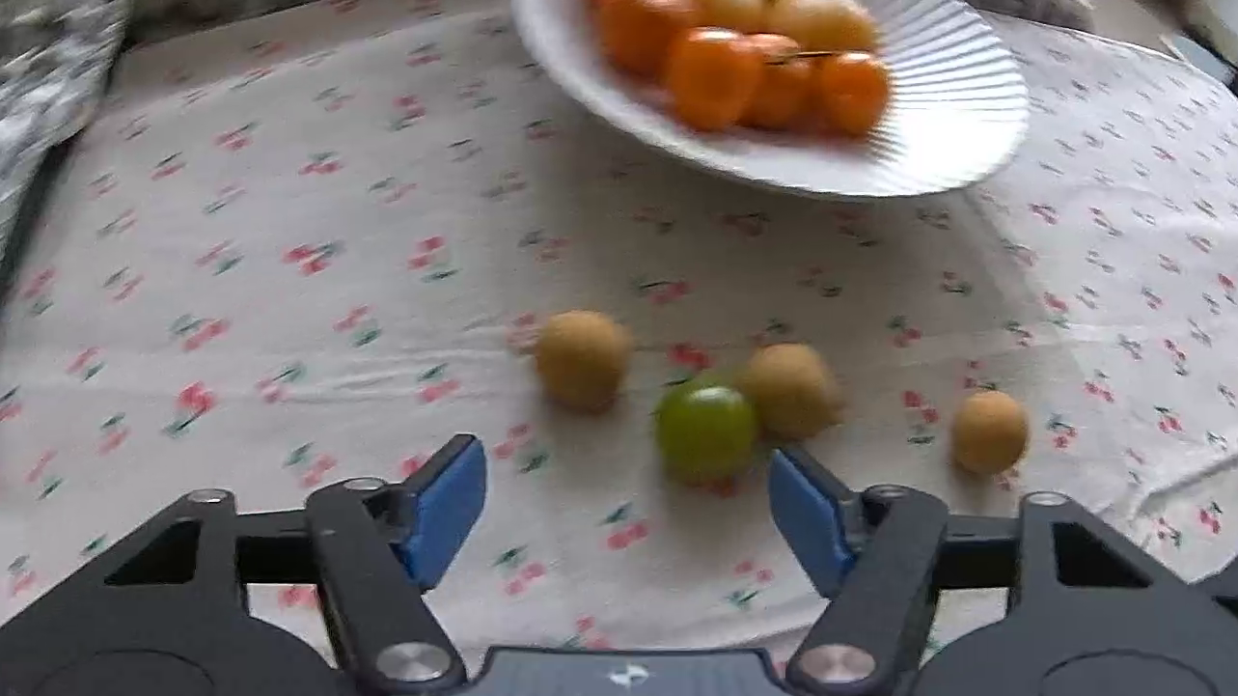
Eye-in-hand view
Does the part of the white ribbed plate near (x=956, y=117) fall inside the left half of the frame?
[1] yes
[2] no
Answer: [2]
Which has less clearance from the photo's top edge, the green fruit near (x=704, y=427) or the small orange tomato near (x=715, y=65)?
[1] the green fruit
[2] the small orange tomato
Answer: [2]
